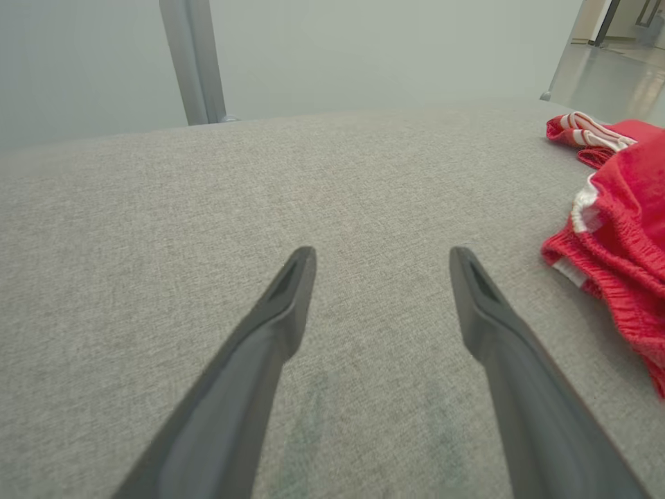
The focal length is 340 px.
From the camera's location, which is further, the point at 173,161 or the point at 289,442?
the point at 173,161

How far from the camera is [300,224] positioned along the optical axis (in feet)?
0.695

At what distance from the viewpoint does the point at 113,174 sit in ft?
0.829

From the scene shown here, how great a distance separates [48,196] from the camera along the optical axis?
0.755 feet

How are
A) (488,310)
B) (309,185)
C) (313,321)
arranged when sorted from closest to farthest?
1. (488,310)
2. (313,321)
3. (309,185)

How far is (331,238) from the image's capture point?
20.3cm

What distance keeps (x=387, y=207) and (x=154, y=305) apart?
0.477 ft

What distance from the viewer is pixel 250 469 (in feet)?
0.220

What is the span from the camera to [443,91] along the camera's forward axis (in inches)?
31.46

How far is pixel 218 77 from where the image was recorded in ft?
1.993

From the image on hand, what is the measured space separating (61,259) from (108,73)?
1.595 ft

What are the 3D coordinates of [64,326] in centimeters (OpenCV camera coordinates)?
(-11.6, 3.3, 15.8)

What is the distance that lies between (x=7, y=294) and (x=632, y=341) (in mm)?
291

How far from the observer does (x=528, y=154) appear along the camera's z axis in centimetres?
30.8

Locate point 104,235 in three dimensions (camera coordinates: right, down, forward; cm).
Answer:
(-12.6, -0.8, 20.0)

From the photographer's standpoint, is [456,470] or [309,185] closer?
[456,470]

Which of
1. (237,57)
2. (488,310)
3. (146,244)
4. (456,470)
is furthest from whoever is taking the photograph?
(237,57)

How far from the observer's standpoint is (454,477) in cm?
12.0

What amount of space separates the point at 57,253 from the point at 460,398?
0.213 metres

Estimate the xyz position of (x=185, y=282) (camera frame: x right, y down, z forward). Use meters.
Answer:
(-0.071, 0.016, 0.177)

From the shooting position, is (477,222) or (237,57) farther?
(237,57)

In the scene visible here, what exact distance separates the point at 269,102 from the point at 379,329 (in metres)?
0.623

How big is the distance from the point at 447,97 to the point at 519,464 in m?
0.908
